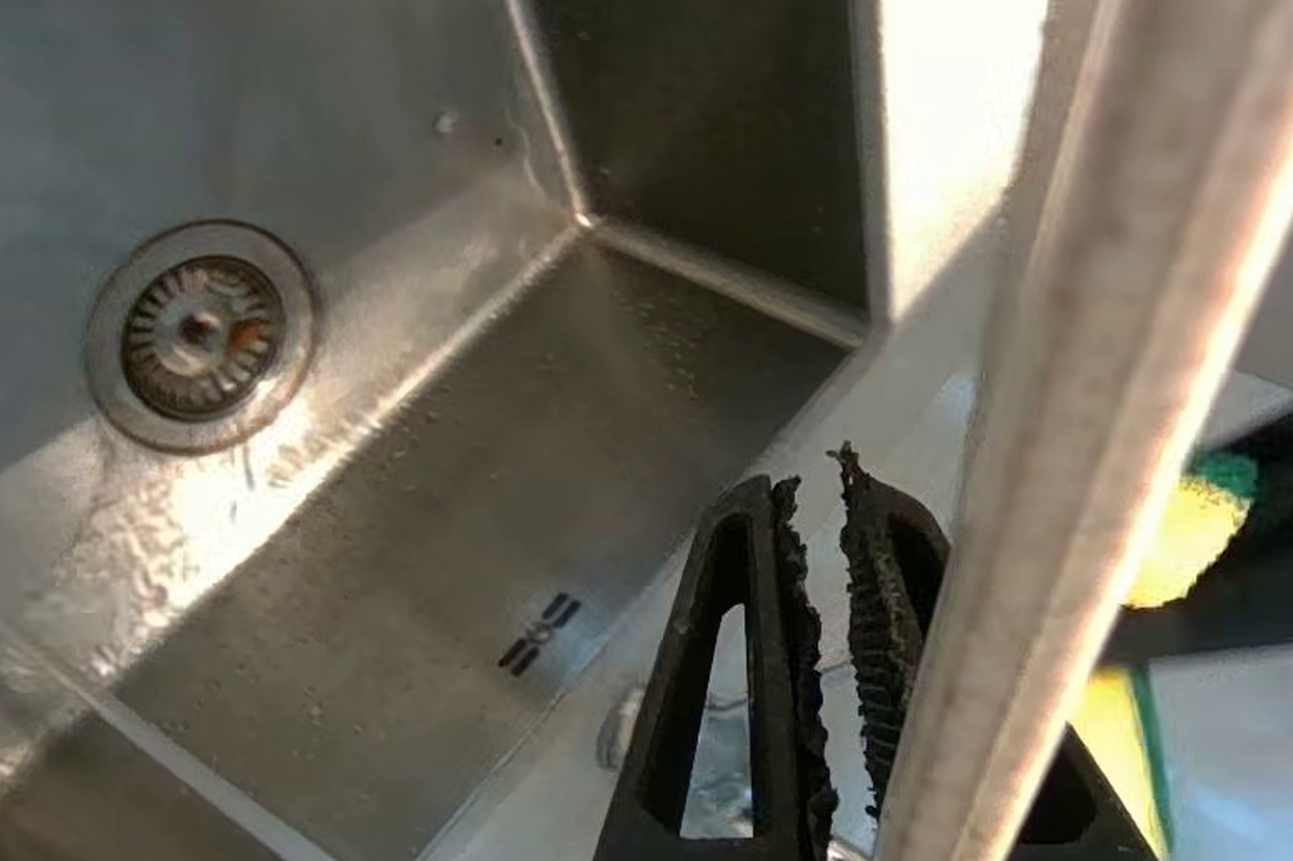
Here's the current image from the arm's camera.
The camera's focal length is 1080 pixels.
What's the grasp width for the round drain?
Best guess: 4.5 inches.
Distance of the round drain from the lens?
Approximately 19.9 inches.
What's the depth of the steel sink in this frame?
Depth: 22.0 inches.
